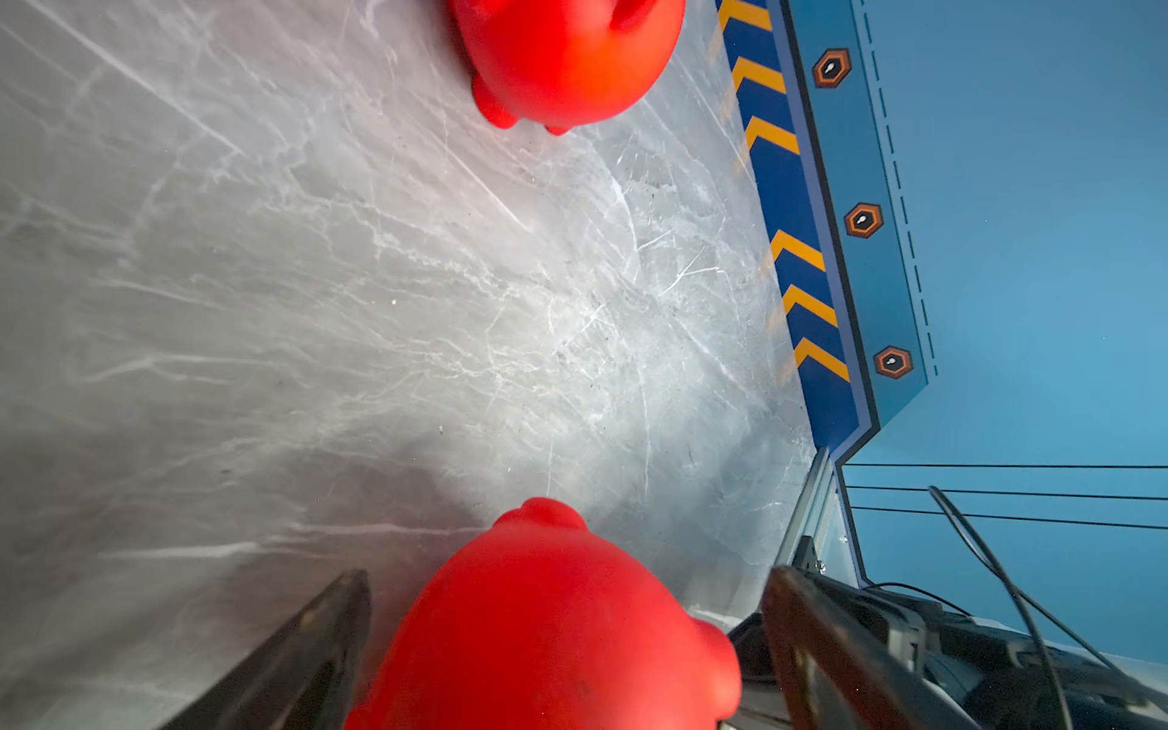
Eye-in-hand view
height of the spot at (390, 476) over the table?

0 mm

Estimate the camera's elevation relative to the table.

160 mm

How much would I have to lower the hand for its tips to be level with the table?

89 mm

